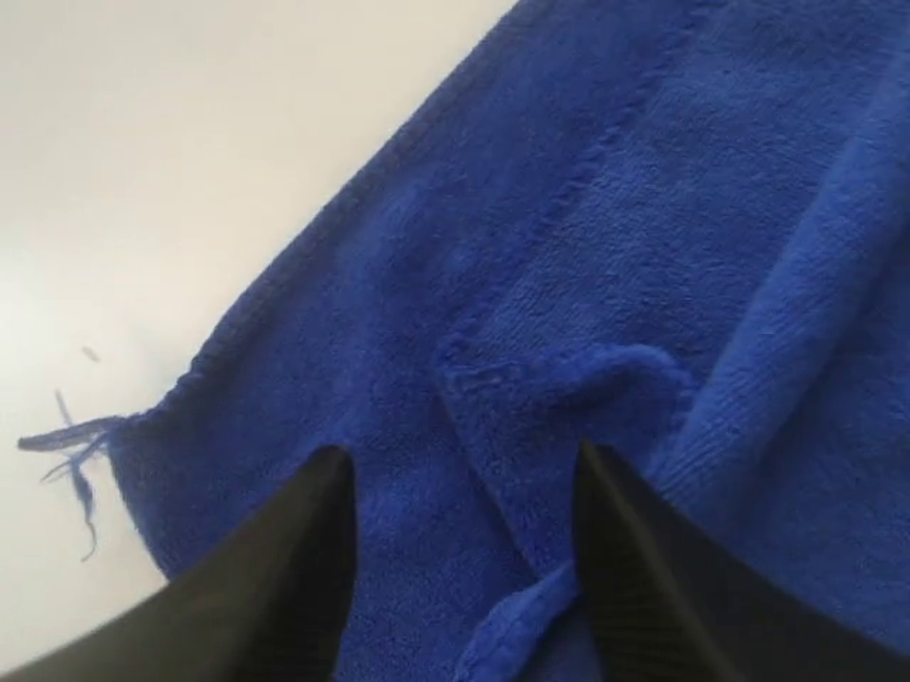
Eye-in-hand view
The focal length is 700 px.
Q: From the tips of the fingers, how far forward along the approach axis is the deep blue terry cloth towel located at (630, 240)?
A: 5.2 centimeters
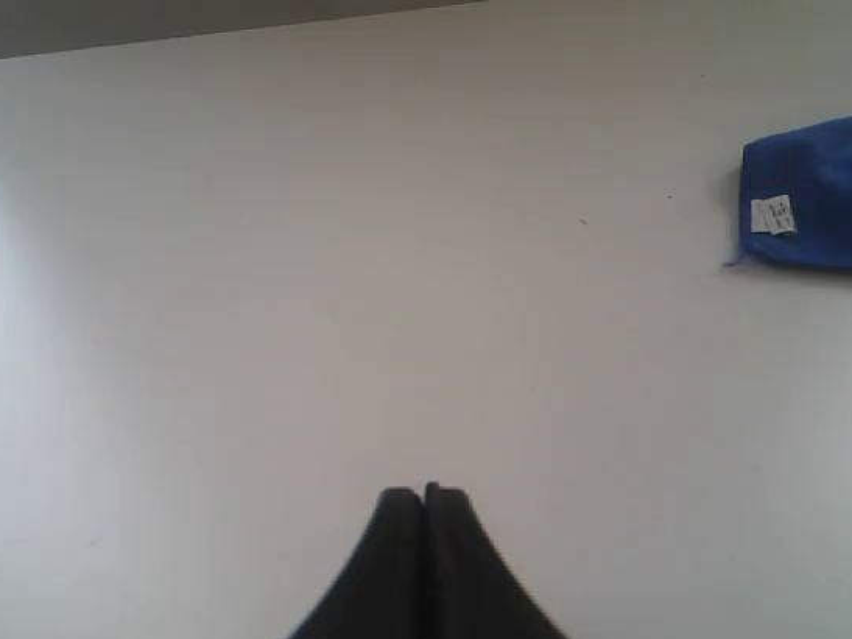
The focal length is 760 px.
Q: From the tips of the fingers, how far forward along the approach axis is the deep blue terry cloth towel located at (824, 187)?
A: 27.7 centimeters
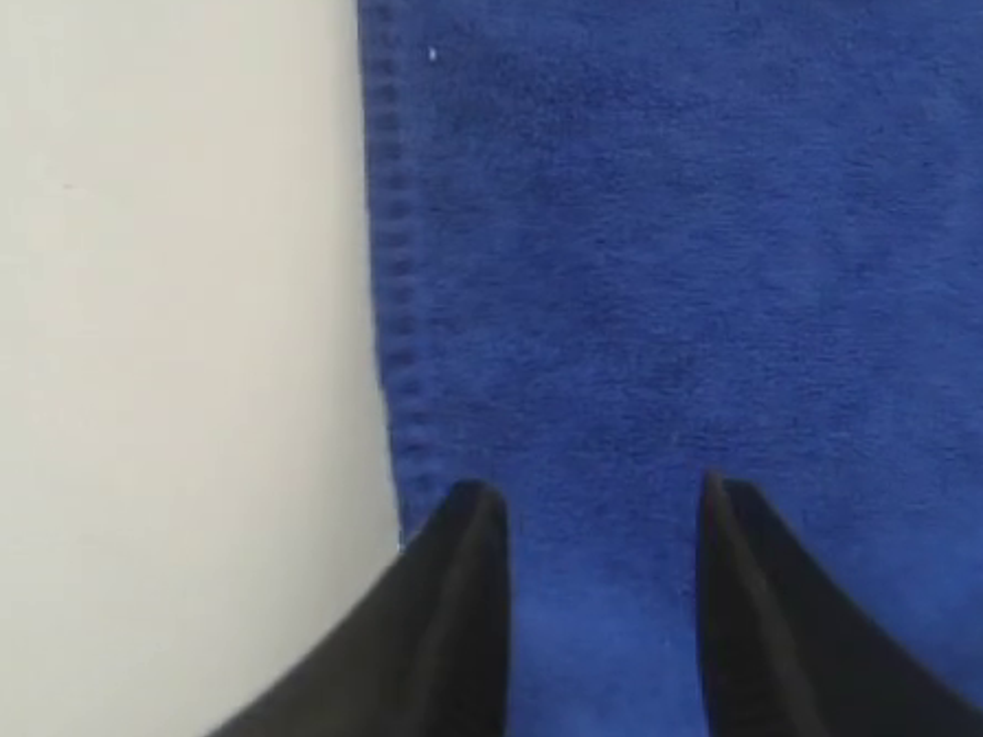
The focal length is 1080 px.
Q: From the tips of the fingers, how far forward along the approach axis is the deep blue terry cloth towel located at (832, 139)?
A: 10.9 centimeters
